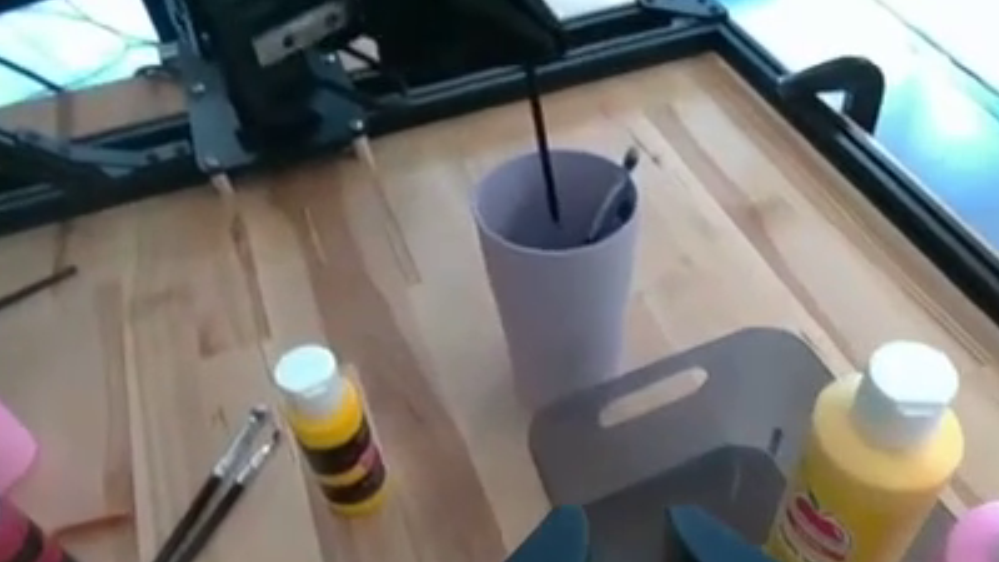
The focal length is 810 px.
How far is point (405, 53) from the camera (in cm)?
34.0
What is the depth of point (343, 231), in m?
0.552
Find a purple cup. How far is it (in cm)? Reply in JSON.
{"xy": [555, 273], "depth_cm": 35.0}
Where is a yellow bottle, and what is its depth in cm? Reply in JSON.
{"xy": [882, 448], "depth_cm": 25.4}
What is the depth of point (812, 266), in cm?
51.4
